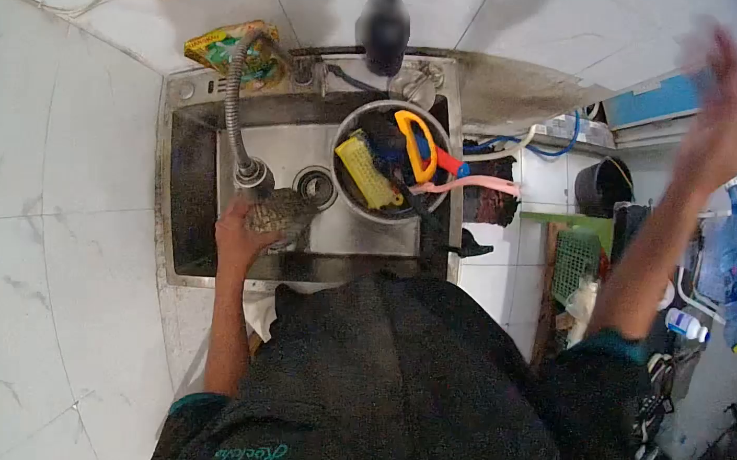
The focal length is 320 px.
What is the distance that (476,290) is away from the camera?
1.413 meters

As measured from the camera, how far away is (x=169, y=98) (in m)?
0.531

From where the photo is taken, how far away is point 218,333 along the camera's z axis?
40.5 centimetres

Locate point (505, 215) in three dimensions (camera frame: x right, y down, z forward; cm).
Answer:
(61.1, -6.5, 133.5)

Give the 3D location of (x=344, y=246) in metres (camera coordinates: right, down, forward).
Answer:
(-0.064, 0.043, 0.861)

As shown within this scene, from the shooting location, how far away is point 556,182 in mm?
1329

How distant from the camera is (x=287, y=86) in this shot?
544mm

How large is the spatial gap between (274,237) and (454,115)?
393 mm

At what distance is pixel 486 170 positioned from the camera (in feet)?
4.248

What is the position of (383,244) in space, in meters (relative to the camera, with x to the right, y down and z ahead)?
(0.039, 0.038, 0.825)

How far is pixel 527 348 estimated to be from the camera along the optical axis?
134.4 cm

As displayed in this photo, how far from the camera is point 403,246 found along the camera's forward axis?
810 millimetres

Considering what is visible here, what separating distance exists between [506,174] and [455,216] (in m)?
0.894

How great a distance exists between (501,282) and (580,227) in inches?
18.10

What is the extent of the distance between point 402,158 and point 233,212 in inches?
11.58

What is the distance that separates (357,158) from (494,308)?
46.88 inches

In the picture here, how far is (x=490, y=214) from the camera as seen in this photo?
4.426 feet

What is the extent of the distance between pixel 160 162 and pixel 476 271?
4.264 feet
